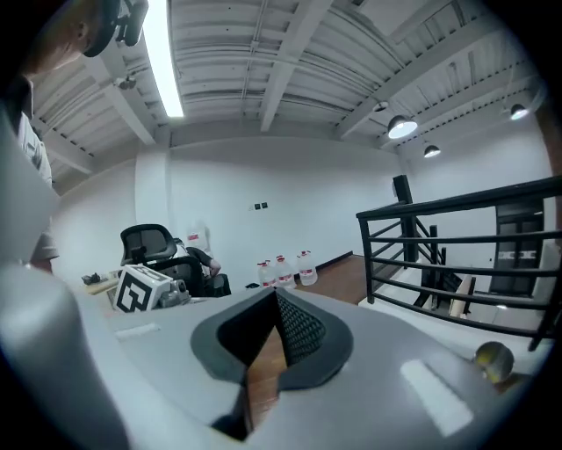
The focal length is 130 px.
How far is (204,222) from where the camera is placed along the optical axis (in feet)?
6.135

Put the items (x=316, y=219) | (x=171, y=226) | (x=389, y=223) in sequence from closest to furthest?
(x=171, y=226) → (x=316, y=219) → (x=389, y=223)

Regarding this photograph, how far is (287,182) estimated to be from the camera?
7.627 feet

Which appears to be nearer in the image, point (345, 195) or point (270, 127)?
point (270, 127)

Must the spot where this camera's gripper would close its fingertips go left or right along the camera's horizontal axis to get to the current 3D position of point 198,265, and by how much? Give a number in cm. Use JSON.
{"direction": "left", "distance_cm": 46.2}

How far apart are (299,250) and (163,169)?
261.3 cm

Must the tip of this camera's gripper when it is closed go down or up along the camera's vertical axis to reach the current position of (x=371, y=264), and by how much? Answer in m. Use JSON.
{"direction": "down", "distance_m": 0.338}

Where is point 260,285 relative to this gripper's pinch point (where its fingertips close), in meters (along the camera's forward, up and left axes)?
(1.811, -0.934, 0.274)

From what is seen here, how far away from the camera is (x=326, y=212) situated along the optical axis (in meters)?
2.547

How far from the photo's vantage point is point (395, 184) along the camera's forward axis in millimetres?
1449

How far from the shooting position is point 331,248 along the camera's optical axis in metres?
2.554

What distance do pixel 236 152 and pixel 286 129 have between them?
1130mm

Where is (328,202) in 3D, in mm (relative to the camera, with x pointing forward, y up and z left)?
(2574, 378, -1018)

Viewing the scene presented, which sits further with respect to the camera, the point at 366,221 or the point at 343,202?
the point at 343,202

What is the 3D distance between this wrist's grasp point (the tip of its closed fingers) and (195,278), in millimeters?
807

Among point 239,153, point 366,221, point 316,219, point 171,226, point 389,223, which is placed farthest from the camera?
point 389,223

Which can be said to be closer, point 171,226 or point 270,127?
point 171,226

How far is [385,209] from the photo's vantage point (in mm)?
815

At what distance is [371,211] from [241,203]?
176.7 centimetres

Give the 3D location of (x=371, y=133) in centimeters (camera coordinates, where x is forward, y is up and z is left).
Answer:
(301.8, 260.0, -272.8)

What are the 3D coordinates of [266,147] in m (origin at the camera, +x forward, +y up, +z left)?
(2.218, 1.342, 0.218)

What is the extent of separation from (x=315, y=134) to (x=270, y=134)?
1048 mm

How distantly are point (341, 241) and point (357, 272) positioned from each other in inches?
32.51

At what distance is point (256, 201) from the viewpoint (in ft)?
7.047

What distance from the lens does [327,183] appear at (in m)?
2.590

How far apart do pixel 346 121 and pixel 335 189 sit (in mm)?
1620

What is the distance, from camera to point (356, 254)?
2719 millimetres
